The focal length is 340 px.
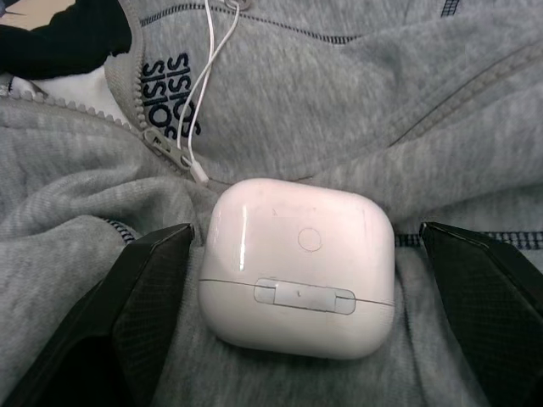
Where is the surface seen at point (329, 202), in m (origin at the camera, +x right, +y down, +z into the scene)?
(0.017, 0.000, 0.092)

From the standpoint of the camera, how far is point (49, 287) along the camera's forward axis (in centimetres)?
7.1

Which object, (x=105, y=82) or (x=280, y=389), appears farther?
(x=105, y=82)

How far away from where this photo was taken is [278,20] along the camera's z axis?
14.1 cm

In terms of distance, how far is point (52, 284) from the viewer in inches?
2.81

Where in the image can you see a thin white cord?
[207, 68]

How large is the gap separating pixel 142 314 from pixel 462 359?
0.247 feet

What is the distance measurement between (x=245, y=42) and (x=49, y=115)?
78mm

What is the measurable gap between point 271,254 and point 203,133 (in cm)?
7.2

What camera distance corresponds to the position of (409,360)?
3.35 inches

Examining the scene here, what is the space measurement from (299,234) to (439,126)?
5.8 centimetres

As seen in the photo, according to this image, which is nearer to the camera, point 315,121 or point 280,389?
point 280,389

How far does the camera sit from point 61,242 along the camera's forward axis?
7.9 centimetres

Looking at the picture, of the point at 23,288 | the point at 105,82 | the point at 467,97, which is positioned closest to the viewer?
the point at 23,288

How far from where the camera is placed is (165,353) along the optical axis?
0.248 ft

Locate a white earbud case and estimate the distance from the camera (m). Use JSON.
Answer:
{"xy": [296, 268], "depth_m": 0.081}

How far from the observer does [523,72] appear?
0.310ft

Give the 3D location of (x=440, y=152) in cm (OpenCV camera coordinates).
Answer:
(4.9, -1.5, 9.5)

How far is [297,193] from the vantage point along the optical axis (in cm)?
9.4
